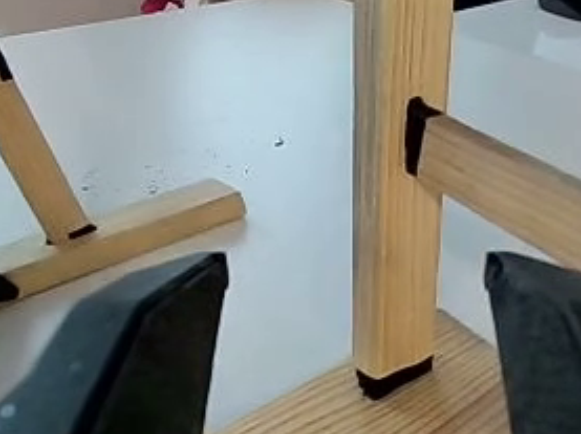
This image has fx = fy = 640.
Tell me how far into the scene the standing legs seen at column 405, row 103 sits, measured from the camera. Report lengths in cm.
Answer:
about 20.1cm
Which is the far one, point column 393, row 124 or point column 496, row 279?
Answer:
point column 393, row 124
Under 24cm from the camera, point column 374, row 11? Return a boolean.
Answer:
true
What's nearer the camera in this picture, point column 122, row 202 or point column 233, row 424?
Answer:
point column 233, row 424
I'd like the distance from the camera to point column 82, row 263. Report lengths in cm.
Answer:
about 36.7cm
Distance between point column 179, row 365 and point column 393, row 124 please
Report lengths in cm.
Answer:
about 13.7cm
How far from the camera would you say point column 179, row 365 is? Report lengths in cm.
Answer:
about 8.3cm
Give me the direct distance from the standing legs seen at column 405, row 103 to point column 374, row 11. Report lengths in cm.
Answer:
about 3.0cm
